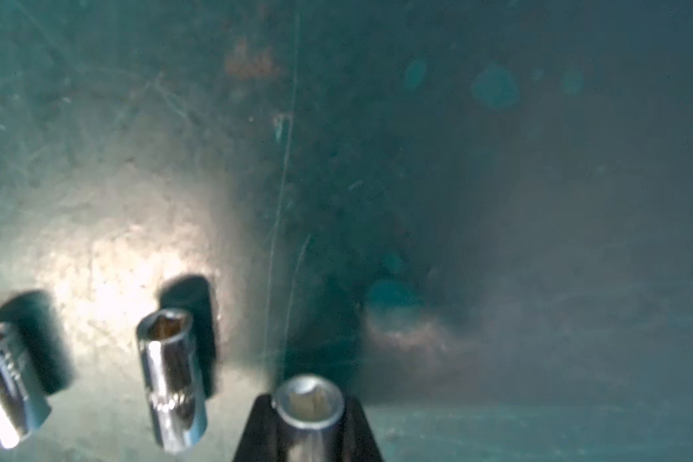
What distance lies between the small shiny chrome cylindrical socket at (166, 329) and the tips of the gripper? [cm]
3.5 cm
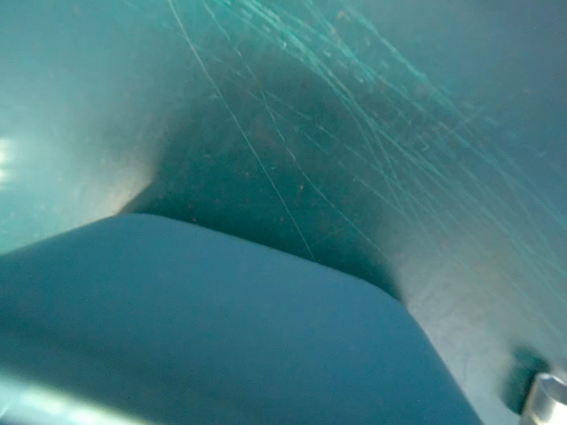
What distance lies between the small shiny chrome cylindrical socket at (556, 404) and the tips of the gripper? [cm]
9.8 cm
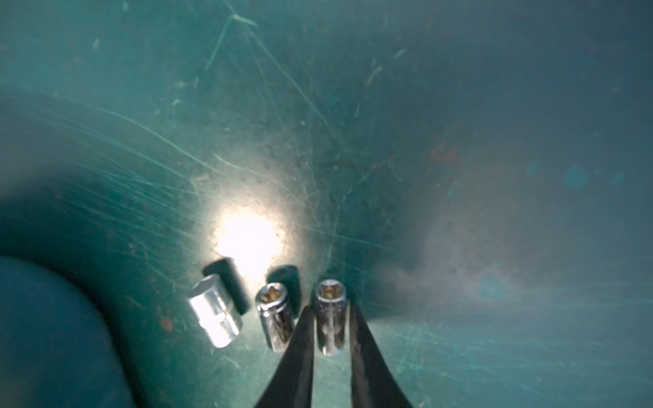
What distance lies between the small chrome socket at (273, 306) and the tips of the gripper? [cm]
2.7 cm
